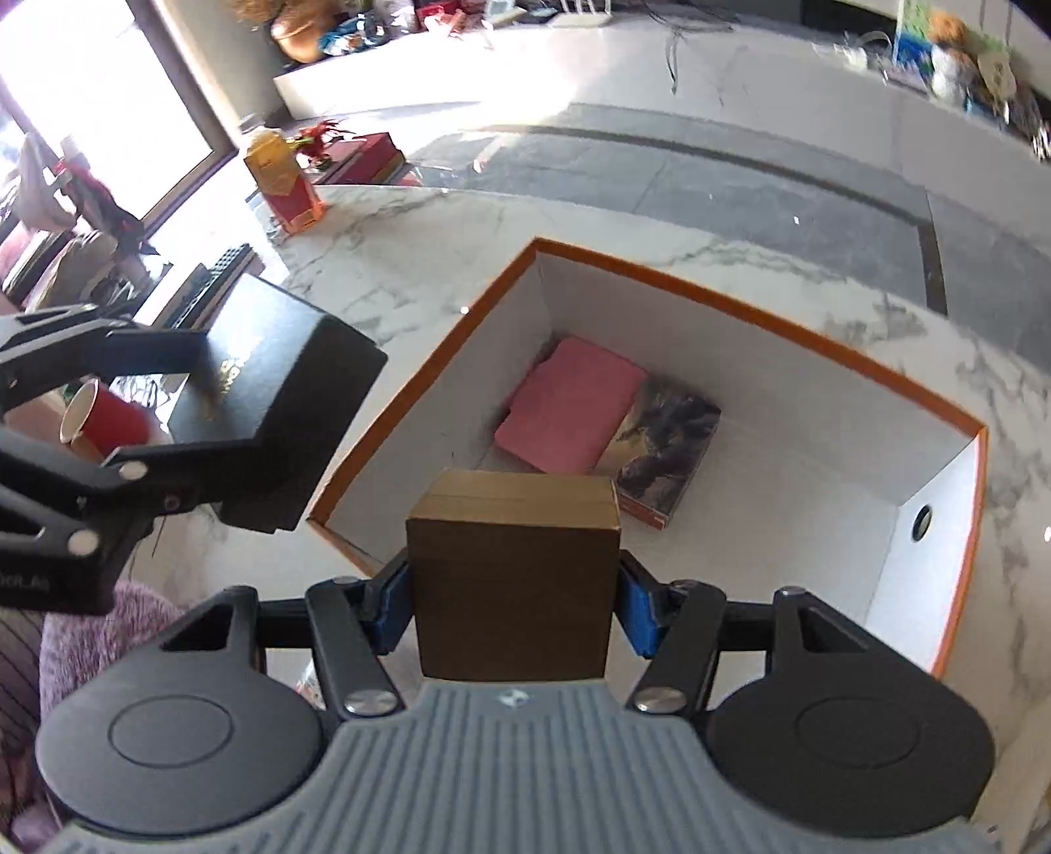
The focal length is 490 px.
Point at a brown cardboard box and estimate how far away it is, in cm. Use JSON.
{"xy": [516, 572], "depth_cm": 10.6}
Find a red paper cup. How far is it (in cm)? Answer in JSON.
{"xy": [105, 420], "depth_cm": 38.8}
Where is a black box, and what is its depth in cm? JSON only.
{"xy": [290, 408], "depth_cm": 13.9}
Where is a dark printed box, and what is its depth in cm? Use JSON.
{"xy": [670, 447], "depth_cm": 30.4}
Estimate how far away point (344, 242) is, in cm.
52.5
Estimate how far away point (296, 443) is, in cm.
14.4
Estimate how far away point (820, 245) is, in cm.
90.6
